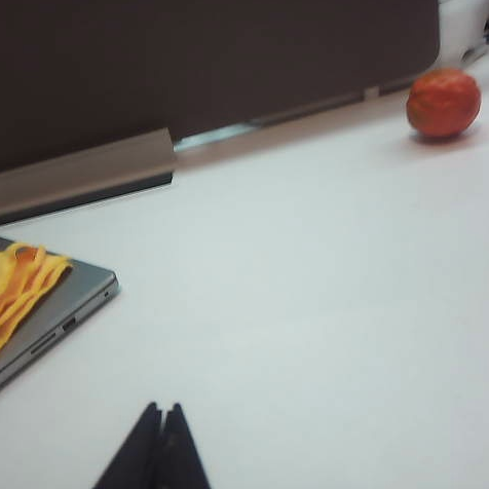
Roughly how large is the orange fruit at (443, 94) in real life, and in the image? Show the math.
Real span ≈ 7.3 cm
Edges: (443, 69), (443, 136)
Span in the image = 136 - 69 = 67 px
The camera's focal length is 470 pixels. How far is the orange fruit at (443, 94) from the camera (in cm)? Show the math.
Distance from the camera = focal length * real span / span in the image = 470 * 7.3 / 67 = 51.2 cm
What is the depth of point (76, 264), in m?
0.495
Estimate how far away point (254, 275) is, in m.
0.423
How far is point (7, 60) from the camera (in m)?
0.699
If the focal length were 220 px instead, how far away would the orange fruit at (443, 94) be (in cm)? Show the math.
Distance from the camera = focal length * real span / span in the image = 220 * 7.3 / 67 = 24.0 cm
